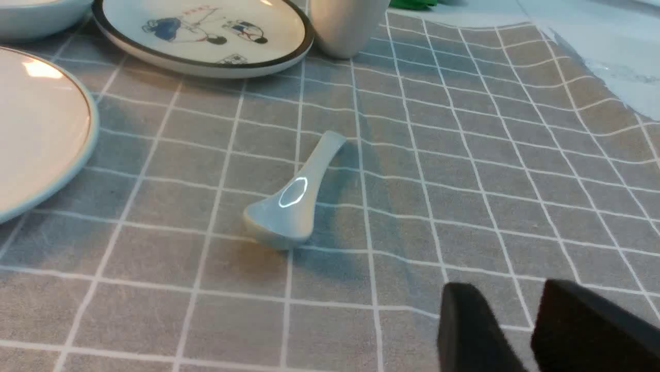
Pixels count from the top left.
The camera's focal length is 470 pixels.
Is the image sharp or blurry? Fairly sharp, slightly soft
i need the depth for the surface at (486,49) 56.6 cm.
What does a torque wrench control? How tightly a fastener is turned
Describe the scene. A pale, short-handled spoon lies face down on a grey cloth with a white grid pattern. Several dishes sit toward the top left, including a dark-rimmed plate with a cartoon-like drawing. Dark gripper fingers show at the bottom right.
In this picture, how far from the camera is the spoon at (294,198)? 29.5 cm.
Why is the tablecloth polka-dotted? The tablecloth isn't polka-dotted; it has a grid of white lines on grey.
